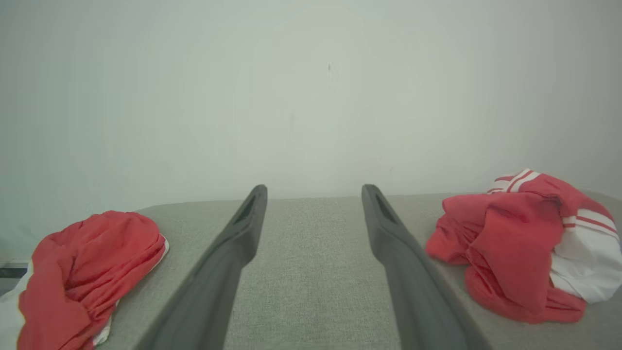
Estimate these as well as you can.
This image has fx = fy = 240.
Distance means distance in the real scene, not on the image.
[request] Let me check the distance from pixel (97, 143) to pixel (358, 323).
[reply] 28.0 inches.
[request] How far would I have to move to get from pixel (205, 187) to pixel (85, 134) in a straight line?
[reply] 12.3 inches.
[request] Please report the distance between the lens and pixel (205, 187).
[reply] 24.4 inches.
[request] Tell me the distance from the camera to pixel (257, 105).
[reply] 21.7 inches.
[request] Next: pixel (483, 290) or pixel (204, 162), which is closer to the camera?
[reply] Pixel (483, 290).
[request] I need to know which of pixel (358, 323) and pixel (85, 134) is farther from the camera.
[reply] Pixel (85, 134).
